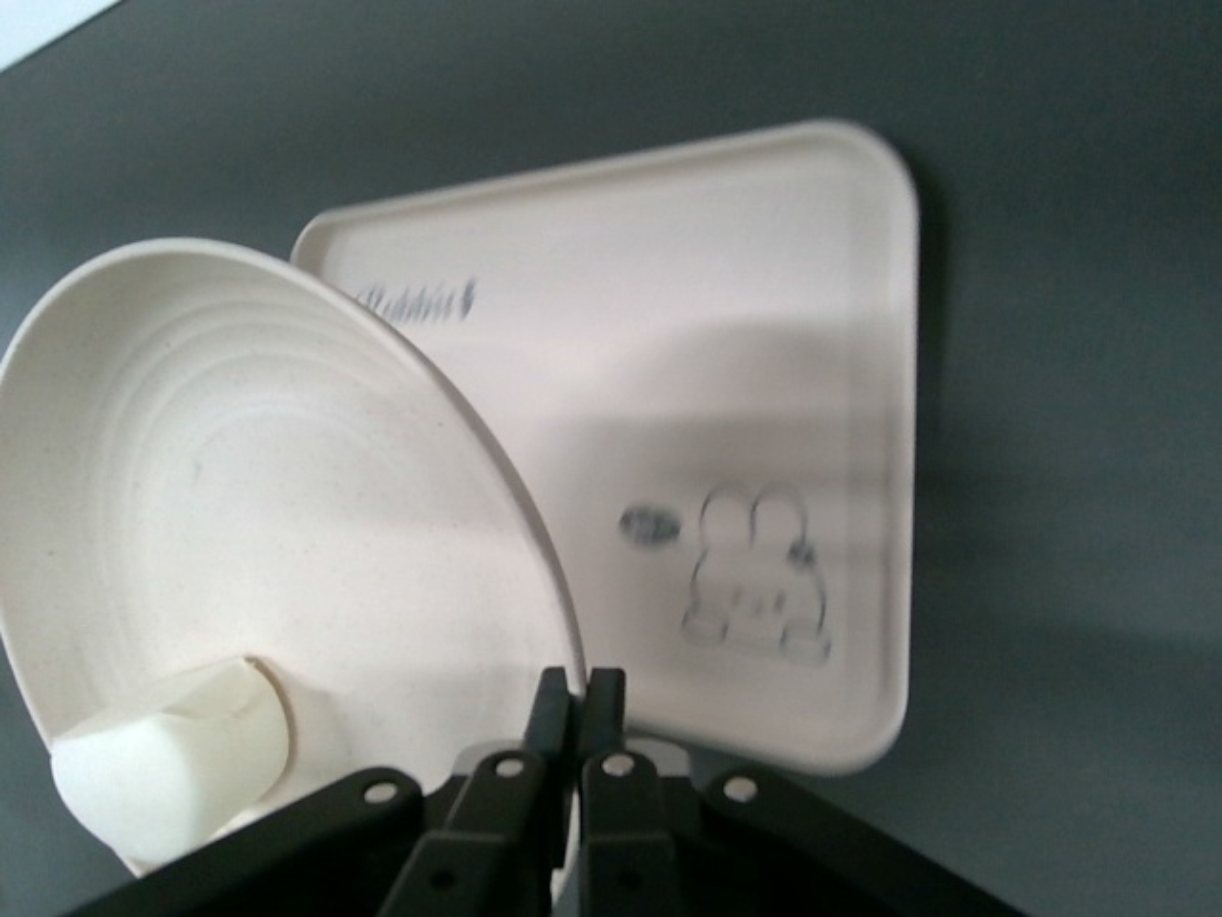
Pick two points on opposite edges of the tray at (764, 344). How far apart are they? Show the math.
Actual size ≈ 23.7 cm
Edge pixels: (592, 162), (698, 743)
Apparent size = sqrt((698 - 592)^2 + (743 - 162)^2) = 591 px
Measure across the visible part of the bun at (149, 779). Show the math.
Actual size ≈ 6.2 cm
Edge pixels: (75, 816), (284, 714)
Apparent size = sqrt((284 - 75)^2 + (816 - 714)^2) = 233 px
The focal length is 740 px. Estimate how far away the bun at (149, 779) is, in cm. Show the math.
Depth = focal length * actual size / apparent size = 740 * 6.2 / 233 = 19.7 cm
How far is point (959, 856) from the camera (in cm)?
25.8
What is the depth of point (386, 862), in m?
0.107
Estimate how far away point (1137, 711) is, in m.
0.224
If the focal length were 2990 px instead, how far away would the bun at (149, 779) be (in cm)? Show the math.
Depth = focal length * actual size / apparent size = 2990 * 6.2 / 233 = 79.6 cm
